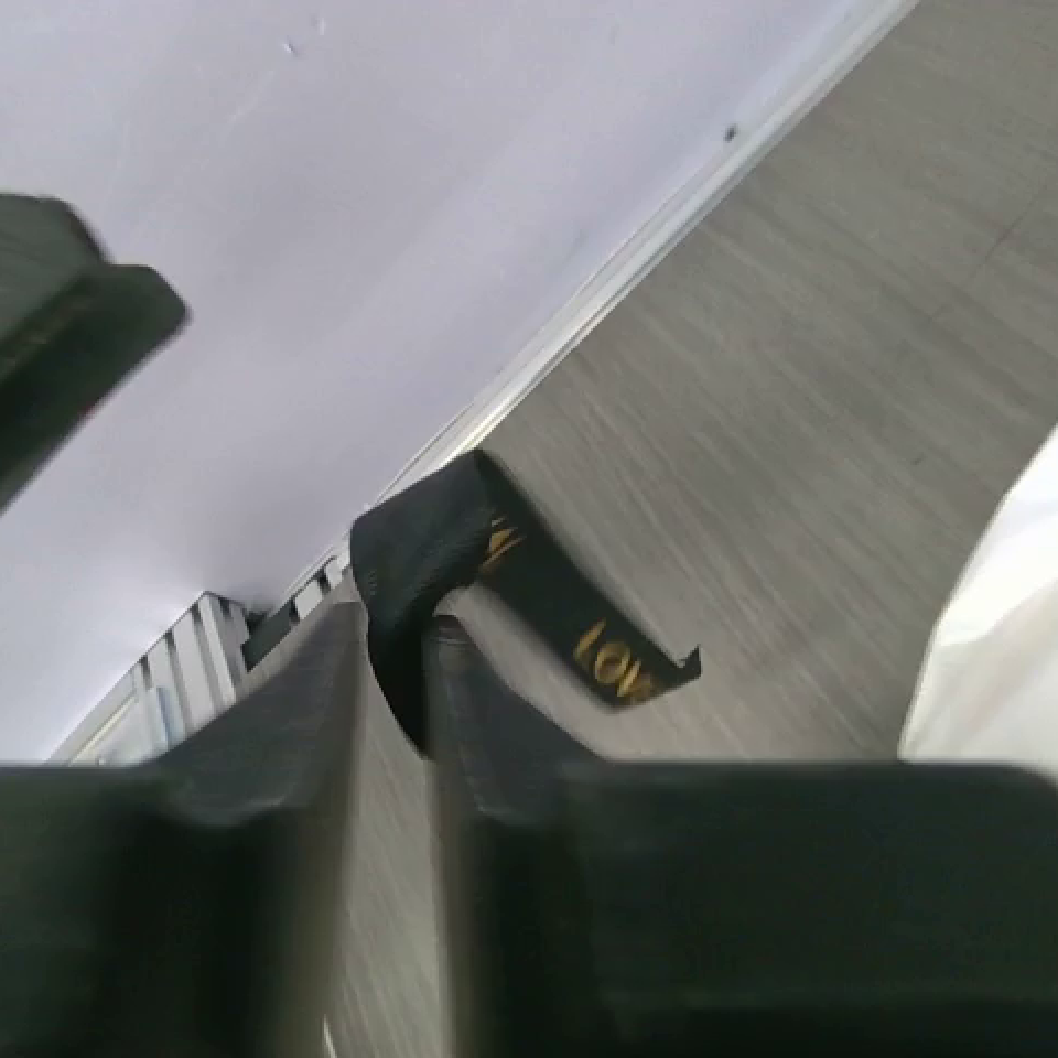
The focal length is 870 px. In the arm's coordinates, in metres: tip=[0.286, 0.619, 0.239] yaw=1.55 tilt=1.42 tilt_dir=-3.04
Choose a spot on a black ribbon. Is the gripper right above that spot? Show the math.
Black ribbon: at (459, 530)
Going straight down, the gripper lands at: (802, 810)
Gap right in the image ≈ 0.020 m (measured in the arm's xy plane; from this camera angle, the point appears left of the landing spot)
Gap up in the image ≈ 0.011 m
Image right, in the arm's axes = (cos(yaw), sin(yaw)) = (cos(1.55), sin(1.55)) = (0.021, 1.000)
Image up, in the arm's axes = (-sin(yaw), cos(yaw)) = (-1.000, 0.021)
Move = gap right × image right + gap up × image up = 0.020 × (0.021, 1.000) + 0.011 × (-1.000, 0.021) = (-0.011, 0.020) m
Target = tip + move = (0.286, 0.619) + (-0.011, 0.020) = (0.275, 0.639) m
Length of the move = √((-0.011)² + 0.020²) = 0.023 m
Lined up (within 0.02 m)? 0.023 ≥ 0.02, so no
